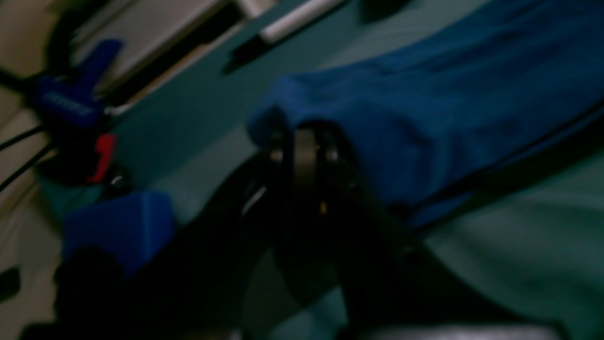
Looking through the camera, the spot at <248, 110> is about 11.3 in away.
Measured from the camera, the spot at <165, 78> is 13.4 in away.
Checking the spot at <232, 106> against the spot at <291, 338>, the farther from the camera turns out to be the spot at <232, 106>.
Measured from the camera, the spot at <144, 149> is 12.6 in away.
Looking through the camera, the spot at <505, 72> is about 7.7 in away.
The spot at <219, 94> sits 12.0 in from the camera.
